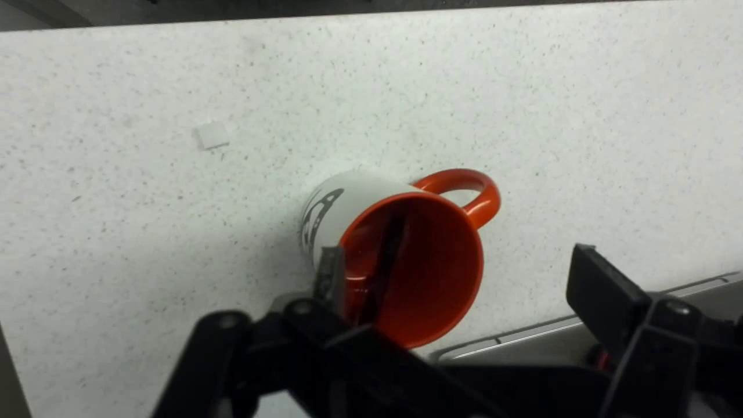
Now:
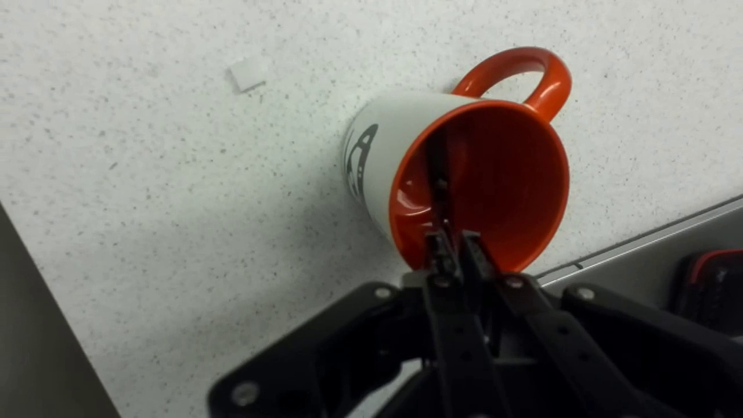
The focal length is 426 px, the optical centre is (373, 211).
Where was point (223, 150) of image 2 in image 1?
[180, 196]
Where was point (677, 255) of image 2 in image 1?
[589, 341]
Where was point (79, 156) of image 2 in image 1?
[46, 186]
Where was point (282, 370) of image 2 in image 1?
on the gripper
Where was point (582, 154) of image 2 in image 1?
[511, 239]
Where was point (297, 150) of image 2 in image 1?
[249, 205]
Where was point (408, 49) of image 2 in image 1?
[361, 131]
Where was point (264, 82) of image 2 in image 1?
[228, 143]
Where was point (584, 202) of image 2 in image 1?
[509, 282]
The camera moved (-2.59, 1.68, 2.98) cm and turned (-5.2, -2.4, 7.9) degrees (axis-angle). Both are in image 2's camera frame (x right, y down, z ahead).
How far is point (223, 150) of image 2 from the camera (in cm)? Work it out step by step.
In image 1: (180, 196)
Lens distortion: small
Without the rotation = (180, 196) rotated by (5.2, 2.4, -7.9) degrees = (197, 183)
Shift in y = 183 - 150 = 33 px
Pixels from centre = 183 - 211 = -28 px
Depth = (focal length * move down - pixels from centre * move ahead) / shift = (426 * 1.68 - (-28) * 2.98) / 33 = (715.68 - (-83.44)) / 33 = 799.12 / 33 = 24.2 cm
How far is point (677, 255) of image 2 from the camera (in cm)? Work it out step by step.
In image 1: (589, 341)
Lens distortion: small
Without the rotation = (589, 341) rotated by (5.2, 2.4, -7.9) degrees = (621, 270)
Shift in x = 621 - 677 = -56 px
Pixels from centre = 621 - 373 = 248 px
Depth = (focal length * move right - pixels from centre * move ahead) / shift = (426 * (-2.59) - 248 * 2.98) / (-56) = (-1103.34 - 739.04) / (-56) = -1842.38 / (-56) = 32.9 cm
